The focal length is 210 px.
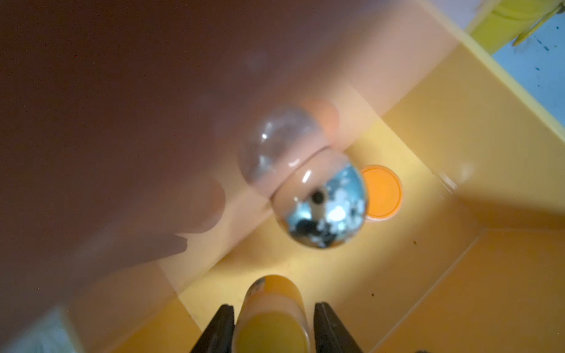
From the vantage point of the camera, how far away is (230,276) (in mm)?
147

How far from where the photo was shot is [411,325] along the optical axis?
0.474 feet

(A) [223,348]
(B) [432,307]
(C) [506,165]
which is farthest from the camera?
(B) [432,307]

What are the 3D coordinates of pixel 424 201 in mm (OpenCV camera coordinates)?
(110, 19, 165)

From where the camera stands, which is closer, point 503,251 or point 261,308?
point 261,308

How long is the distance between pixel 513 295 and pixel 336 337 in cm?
12.5

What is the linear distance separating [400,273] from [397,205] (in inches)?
2.47

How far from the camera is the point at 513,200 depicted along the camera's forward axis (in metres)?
0.133

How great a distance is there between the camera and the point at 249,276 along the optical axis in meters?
0.148

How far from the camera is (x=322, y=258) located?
6.08 inches

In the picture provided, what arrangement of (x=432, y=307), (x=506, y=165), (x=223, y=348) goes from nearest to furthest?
(x=223, y=348), (x=506, y=165), (x=432, y=307)

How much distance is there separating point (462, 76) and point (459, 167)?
63 millimetres

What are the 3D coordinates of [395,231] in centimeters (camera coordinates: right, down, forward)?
(8.7, 4.0, 16.1)

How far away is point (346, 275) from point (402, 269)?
0.143 ft

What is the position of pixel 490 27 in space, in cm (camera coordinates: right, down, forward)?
(19.0, -12.7, 20.7)

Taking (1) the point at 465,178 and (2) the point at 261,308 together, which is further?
(1) the point at 465,178

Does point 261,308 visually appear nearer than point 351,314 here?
Yes

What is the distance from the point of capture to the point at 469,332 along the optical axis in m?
0.119

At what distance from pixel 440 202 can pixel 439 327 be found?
0.082 meters

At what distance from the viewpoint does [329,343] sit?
0.226 ft

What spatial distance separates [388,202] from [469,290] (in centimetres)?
8.1

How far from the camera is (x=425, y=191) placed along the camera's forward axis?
0.545 ft

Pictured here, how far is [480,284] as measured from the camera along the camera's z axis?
0.447ft
